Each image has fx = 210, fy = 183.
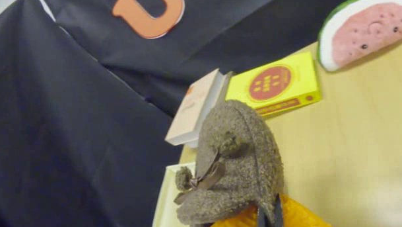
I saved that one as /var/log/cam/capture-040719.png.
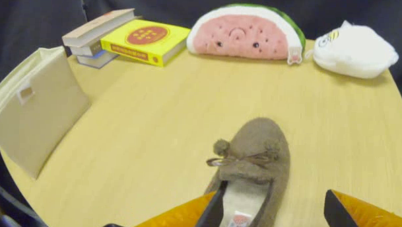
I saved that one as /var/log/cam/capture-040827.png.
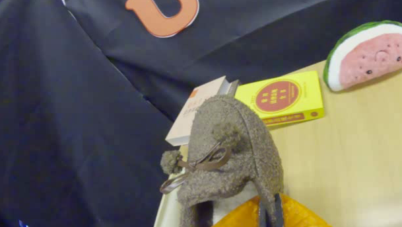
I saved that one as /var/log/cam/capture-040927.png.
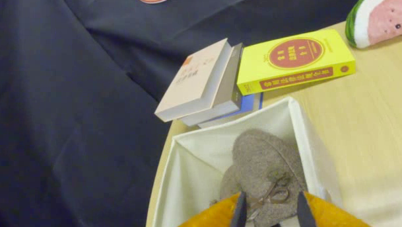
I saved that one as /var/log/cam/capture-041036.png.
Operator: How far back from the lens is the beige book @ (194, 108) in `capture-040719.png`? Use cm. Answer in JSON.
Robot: {"result_cm": 68.1}
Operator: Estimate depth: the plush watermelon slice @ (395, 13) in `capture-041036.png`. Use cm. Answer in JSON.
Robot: {"result_cm": 27.6}
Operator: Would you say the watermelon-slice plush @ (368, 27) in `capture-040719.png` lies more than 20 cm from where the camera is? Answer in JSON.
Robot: {"result": true}
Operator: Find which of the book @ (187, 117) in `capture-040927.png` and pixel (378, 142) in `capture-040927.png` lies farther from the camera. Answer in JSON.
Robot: {"result": "book @ (187, 117) in `capture-040927.png`"}
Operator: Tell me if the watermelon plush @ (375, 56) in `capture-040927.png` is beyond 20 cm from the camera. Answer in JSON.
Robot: {"result": true}
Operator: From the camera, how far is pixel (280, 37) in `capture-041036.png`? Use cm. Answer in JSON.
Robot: {"result_cm": 72.1}
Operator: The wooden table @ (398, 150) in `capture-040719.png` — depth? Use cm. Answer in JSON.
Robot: {"result_cm": 22.4}
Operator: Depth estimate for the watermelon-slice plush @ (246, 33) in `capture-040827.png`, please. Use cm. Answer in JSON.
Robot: {"result_cm": 46.6}
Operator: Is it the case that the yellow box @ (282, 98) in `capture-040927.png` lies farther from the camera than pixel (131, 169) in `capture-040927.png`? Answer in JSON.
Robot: {"result": false}
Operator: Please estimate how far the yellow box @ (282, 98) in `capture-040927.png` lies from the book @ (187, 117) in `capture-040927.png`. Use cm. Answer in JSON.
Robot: {"result_cm": 33.3}
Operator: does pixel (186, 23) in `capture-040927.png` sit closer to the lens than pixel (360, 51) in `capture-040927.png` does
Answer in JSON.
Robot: {"result": false}
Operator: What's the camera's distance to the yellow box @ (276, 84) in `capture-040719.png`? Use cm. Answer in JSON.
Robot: {"result_cm": 51.3}
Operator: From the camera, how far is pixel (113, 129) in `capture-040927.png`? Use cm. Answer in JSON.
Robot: {"result_cm": 104.0}
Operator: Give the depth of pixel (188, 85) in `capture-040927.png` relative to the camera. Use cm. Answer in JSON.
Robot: {"result_cm": 107.1}
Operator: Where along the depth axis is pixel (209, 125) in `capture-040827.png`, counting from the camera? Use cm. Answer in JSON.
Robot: {"result_cm": 37.1}
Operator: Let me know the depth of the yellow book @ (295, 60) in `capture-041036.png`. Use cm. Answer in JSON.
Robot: {"result_cm": 43.1}
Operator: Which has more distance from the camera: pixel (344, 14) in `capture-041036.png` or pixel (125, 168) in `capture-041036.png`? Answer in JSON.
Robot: {"result": "pixel (125, 168) in `capture-041036.png`"}
